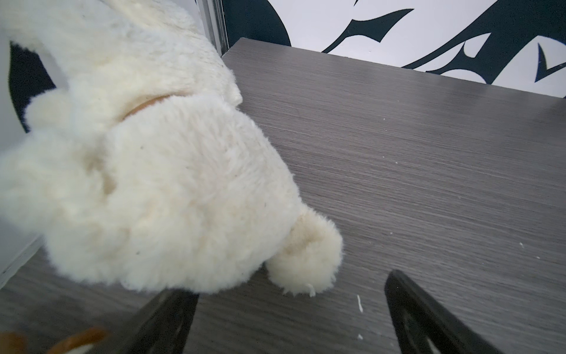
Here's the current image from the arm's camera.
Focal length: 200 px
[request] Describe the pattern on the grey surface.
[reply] It has a wood-grain pattern of fine streaks.
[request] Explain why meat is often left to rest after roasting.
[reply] Resting helps the meat hold on to its juices when it is cut.
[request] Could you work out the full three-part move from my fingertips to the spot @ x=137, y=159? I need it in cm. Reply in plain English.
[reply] Move 6.1 cm left, 5.5 cm up and 1.2 cm forward.
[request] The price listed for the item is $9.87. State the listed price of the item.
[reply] $9.87
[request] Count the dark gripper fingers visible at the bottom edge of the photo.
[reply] There are two dark gripper fingers.
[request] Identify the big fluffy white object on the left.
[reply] It is a plush toy.
